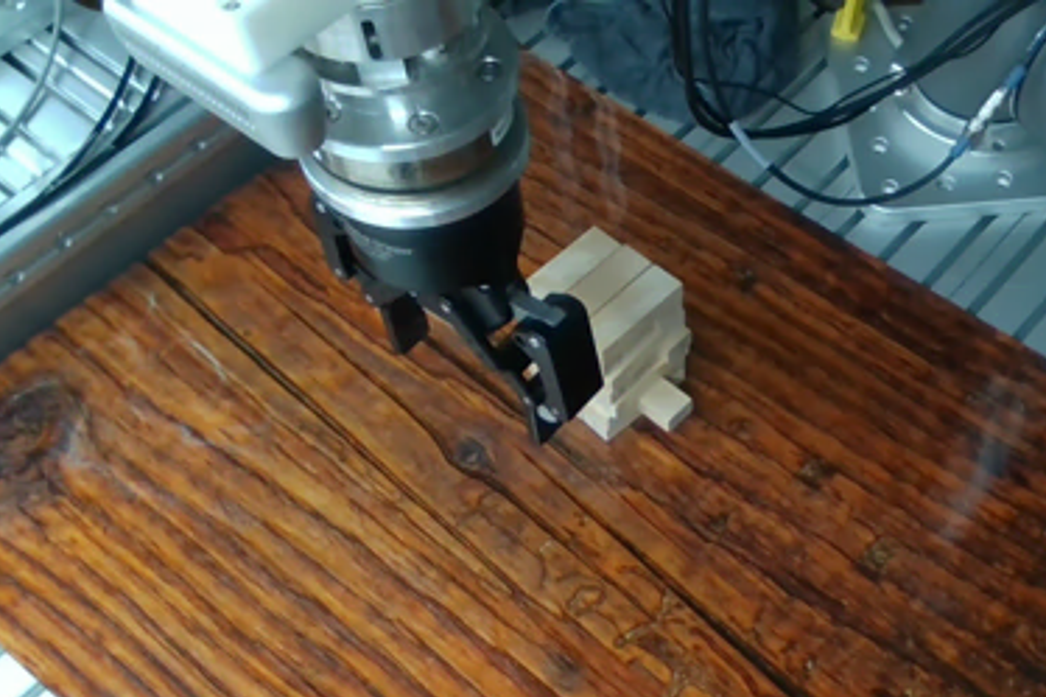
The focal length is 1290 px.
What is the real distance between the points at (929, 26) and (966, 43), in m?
0.038
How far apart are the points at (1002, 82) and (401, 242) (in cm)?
56.8
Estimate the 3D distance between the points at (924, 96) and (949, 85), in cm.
3.2
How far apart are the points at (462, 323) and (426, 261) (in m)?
0.051
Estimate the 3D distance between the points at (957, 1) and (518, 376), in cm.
51.5
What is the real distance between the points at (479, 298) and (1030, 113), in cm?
52.9
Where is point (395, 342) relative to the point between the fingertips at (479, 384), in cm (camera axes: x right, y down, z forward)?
-4.2, -2.1, -0.1
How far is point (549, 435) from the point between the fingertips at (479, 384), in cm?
5.6
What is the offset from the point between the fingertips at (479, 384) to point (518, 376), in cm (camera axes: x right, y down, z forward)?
3.0, 0.2, -6.8
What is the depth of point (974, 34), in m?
0.923
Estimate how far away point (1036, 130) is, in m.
0.929
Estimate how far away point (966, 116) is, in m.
0.987
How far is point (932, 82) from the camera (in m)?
0.983
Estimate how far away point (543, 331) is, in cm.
53.9
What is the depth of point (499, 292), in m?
0.551
